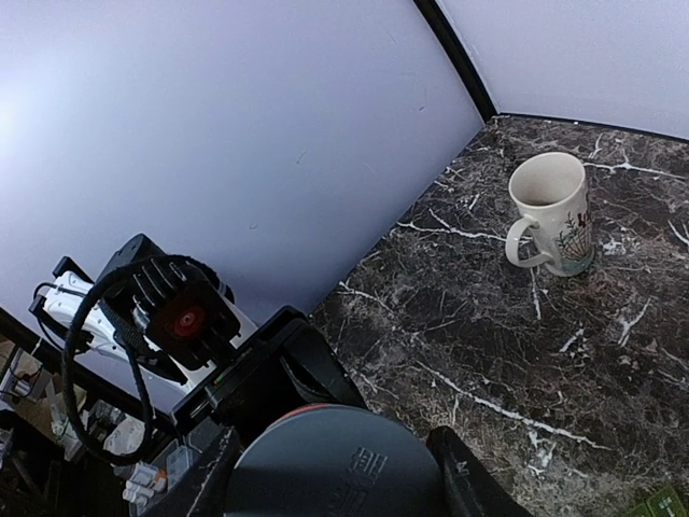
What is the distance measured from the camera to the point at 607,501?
22.8 centimetres

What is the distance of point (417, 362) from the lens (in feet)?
1.59

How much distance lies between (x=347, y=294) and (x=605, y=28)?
64.3 centimetres

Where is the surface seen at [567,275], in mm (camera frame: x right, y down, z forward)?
(299, 20, 408)

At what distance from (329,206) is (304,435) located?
0.65m

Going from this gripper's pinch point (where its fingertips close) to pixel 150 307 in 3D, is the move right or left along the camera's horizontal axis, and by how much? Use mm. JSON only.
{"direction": "left", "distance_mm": 73}

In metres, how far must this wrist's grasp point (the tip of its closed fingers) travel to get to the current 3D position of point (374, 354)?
0.46

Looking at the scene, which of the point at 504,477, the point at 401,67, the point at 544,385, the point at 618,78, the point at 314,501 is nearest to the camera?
the point at 314,501

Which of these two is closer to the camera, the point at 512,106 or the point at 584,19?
the point at 584,19

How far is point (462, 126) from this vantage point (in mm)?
780

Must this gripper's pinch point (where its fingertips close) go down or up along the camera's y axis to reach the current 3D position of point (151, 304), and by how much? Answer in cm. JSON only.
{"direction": "up", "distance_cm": 3.4}

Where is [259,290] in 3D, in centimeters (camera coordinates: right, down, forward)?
(-14.2, 5.9, 69.6)

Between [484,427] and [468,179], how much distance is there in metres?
0.46

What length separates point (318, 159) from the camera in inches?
26.12

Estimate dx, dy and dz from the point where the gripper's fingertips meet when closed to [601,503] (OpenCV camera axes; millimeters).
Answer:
(252, 179, 138)

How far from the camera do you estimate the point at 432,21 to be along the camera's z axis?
2.135ft

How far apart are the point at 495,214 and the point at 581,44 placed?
340mm

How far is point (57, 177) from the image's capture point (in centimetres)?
47.4

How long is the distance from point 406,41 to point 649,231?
57.0 centimetres

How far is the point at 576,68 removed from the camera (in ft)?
1.61

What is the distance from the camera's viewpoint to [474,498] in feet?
0.20

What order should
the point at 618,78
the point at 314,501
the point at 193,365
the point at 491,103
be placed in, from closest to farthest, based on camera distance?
1. the point at 314,501
2. the point at 193,365
3. the point at 618,78
4. the point at 491,103

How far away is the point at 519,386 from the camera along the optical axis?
37.1 centimetres

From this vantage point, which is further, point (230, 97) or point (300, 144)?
point (300, 144)

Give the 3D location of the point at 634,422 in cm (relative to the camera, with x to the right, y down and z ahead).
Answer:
(29.9, 16.3, 25.7)

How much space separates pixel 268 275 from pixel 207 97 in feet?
1.12

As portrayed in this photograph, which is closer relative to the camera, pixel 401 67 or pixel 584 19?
pixel 584 19
